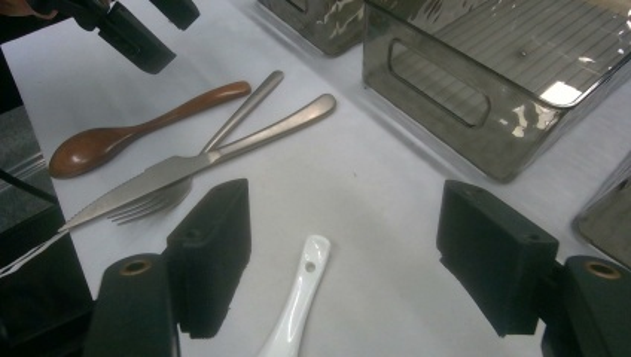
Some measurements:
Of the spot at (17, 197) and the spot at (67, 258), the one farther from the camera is the spot at (17, 197).
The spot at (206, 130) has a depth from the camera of 27.9 centimetres.
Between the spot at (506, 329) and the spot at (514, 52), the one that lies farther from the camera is the spot at (514, 52).
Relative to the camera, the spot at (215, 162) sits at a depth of 25.5 centimetres.
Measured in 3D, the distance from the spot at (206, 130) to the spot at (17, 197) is 127.2 centimetres.
